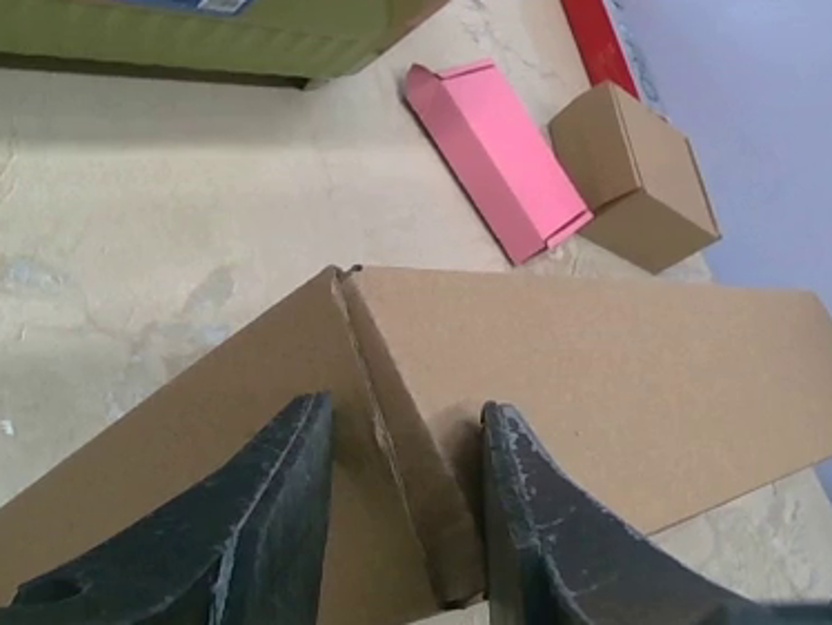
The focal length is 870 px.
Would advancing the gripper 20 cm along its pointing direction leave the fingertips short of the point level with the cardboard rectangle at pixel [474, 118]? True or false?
True.

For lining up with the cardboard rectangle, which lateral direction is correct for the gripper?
Right.

